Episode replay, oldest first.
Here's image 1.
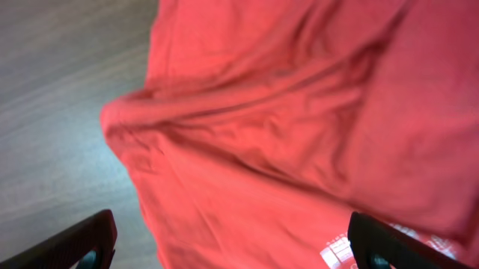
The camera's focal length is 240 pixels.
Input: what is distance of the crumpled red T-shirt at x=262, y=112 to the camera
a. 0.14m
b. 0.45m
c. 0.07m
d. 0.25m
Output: d
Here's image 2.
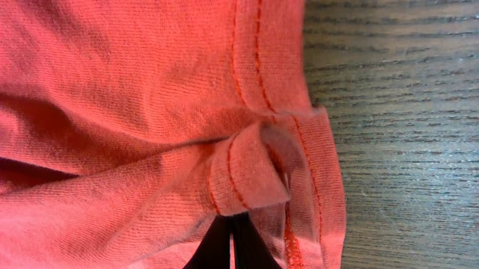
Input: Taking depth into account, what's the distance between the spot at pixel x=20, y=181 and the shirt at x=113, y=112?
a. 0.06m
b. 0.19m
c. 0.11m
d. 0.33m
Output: a
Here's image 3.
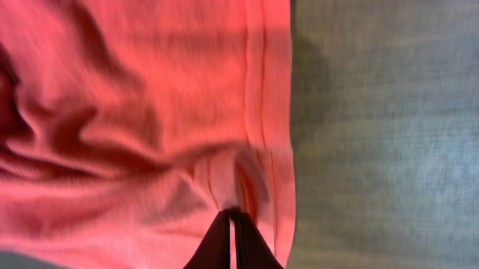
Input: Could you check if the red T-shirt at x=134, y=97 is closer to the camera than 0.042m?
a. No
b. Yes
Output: a
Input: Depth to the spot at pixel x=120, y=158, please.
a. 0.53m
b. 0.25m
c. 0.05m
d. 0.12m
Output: d
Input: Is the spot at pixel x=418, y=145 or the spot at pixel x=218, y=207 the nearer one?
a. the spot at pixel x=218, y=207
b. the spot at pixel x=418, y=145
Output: b
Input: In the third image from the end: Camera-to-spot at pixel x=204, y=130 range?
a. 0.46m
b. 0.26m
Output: b
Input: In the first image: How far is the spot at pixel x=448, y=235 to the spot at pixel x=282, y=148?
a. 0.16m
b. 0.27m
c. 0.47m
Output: a
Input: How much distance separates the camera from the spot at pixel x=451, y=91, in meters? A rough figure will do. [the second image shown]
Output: 0.06m.
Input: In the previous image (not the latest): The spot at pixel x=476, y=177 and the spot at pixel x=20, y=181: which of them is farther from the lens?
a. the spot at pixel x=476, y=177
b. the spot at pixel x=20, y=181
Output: b
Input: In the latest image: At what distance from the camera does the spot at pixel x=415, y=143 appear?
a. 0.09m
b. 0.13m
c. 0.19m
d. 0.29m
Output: a
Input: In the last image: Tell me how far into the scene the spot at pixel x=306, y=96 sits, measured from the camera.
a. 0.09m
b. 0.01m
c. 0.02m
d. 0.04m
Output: a
